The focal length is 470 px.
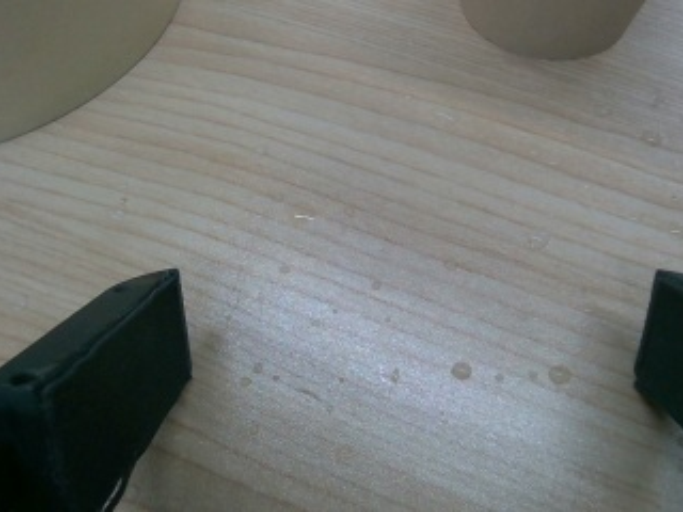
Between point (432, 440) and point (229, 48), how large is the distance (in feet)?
0.410

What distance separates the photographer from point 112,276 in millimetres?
113

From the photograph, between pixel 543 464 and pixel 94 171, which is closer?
pixel 543 464

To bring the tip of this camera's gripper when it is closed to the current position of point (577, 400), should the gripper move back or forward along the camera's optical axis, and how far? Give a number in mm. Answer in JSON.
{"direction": "back", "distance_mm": 19}

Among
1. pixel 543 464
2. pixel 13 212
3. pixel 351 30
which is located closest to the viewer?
pixel 543 464

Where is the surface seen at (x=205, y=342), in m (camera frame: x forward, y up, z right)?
(0.104, -0.019, -0.030)

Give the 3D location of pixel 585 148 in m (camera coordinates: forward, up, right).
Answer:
(0.120, 0.029, 0.065)

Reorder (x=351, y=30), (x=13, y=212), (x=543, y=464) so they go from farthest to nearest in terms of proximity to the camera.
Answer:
1. (x=351, y=30)
2. (x=13, y=212)
3. (x=543, y=464)

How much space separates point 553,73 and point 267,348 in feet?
0.366

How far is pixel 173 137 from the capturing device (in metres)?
0.130

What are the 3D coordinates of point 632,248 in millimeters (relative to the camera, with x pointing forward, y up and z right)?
(107, 2, 70)

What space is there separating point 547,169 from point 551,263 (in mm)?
27

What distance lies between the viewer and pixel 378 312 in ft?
0.342

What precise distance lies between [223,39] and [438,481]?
0.449 feet

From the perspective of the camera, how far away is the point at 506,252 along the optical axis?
10.8cm

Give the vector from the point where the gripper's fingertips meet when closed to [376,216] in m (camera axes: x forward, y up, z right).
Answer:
(0.003, 0.016, -0.007)

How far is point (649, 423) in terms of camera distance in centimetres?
9.0

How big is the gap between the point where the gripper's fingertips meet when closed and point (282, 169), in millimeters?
44

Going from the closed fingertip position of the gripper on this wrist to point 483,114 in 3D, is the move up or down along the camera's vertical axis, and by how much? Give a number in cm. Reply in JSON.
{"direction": "up", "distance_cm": 4.6}

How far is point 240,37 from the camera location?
0.478ft

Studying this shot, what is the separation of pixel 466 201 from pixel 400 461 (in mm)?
63

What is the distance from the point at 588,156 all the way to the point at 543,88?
2.6 cm

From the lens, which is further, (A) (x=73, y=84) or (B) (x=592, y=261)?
(A) (x=73, y=84)

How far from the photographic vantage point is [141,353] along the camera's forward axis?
2.81 inches

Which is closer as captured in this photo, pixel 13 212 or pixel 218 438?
pixel 218 438

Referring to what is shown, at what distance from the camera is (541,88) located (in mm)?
129

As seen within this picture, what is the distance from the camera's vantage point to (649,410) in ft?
0.299
